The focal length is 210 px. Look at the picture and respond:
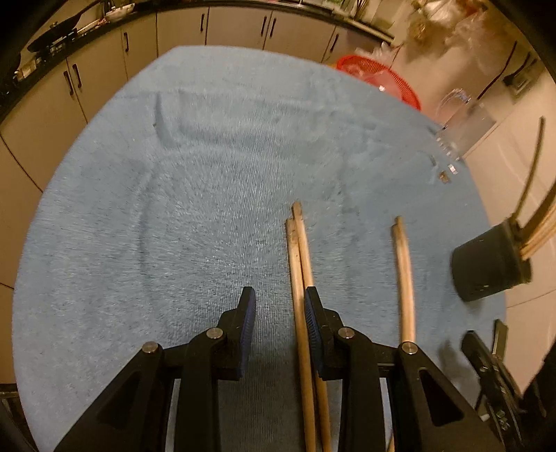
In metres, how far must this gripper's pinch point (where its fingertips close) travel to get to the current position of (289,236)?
0.043

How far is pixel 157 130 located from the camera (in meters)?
0.168

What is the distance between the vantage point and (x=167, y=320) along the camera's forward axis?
114 millimetres

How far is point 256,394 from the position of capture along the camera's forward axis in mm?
108

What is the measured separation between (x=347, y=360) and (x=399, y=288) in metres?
0.125

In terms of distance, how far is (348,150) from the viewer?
0.699 ft

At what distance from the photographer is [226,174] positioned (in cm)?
16.4

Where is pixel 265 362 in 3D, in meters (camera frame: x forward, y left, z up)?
(0.118, 0.008, -0.078)

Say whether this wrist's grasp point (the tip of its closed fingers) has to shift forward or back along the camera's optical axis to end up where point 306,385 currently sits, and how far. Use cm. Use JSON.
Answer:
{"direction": "back", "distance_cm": 2.0}

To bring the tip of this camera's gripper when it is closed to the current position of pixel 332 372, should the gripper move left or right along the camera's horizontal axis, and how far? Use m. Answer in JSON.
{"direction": "right", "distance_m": 0.021}

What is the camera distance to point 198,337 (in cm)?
7.6

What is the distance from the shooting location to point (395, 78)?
55.0 centimetres

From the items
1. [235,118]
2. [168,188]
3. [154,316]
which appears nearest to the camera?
[154,316]

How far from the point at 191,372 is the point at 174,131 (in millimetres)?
200

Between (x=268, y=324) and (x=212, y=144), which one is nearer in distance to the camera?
(x=268, y=324)

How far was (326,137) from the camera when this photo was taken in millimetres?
213

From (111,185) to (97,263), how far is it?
2.68 inches

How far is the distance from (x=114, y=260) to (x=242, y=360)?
116mm

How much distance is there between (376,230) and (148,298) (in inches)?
7.46

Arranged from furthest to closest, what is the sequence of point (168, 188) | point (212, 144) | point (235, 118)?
point (235, 118) → point (212, 144) → point (168, 188)

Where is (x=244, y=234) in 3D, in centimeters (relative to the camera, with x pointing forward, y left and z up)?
(14.8, 2.3, 0.3)

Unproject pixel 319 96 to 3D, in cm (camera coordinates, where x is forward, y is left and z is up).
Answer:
(25.2, -6.0, 20.3)

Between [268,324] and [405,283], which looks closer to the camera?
[268,324]

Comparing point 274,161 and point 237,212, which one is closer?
point 237,212

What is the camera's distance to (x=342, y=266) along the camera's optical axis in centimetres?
15.6

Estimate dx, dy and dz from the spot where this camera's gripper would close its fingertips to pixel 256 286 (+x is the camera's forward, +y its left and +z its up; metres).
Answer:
(0.006, 0.013, 0.003)

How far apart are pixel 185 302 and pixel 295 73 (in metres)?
0.357
